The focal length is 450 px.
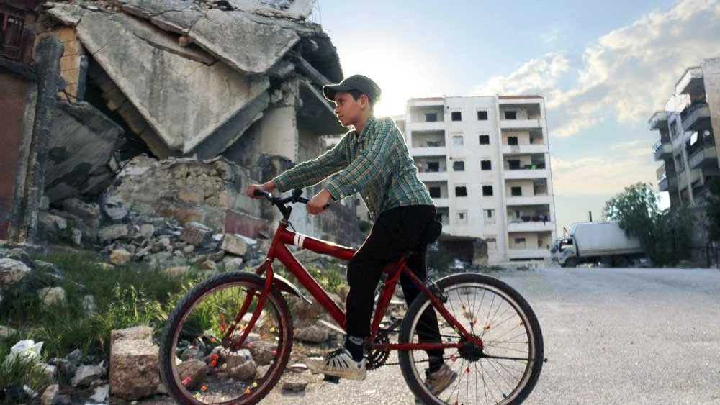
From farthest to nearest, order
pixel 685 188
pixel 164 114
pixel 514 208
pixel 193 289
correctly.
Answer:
pixel 514 208, pixel 685 188, pixel 164 114, pixel 193 289

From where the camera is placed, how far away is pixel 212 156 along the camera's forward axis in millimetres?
15305

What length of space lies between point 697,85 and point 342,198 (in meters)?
49.8

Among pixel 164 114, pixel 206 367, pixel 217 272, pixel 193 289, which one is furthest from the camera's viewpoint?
pixel 164 114

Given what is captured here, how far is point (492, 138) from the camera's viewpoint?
54.6 meters

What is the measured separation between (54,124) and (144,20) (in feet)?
32.7

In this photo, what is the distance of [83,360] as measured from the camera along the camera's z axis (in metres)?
3.15

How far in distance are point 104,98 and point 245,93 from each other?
15.4 ft

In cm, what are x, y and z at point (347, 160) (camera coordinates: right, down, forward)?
(-8, -28, 303)

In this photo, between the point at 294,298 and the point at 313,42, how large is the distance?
14163mm

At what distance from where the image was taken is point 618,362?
12.2 ft

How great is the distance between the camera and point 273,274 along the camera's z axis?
2.75 m

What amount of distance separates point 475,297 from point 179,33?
15.5m

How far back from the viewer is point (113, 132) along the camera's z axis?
27.8 ft

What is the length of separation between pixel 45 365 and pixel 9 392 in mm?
256

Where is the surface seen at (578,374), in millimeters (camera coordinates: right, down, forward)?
(1653, 1301, 3416)

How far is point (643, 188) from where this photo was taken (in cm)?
4238

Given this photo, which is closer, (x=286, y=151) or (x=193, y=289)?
(x=193, y=289)

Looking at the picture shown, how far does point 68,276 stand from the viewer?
491 cm

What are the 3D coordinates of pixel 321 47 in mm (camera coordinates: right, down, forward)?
(-1530, -6147, 17938)

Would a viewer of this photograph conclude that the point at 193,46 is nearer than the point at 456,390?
No

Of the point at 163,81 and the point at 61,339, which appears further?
the point at 163,81

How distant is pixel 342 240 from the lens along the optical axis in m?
17.5
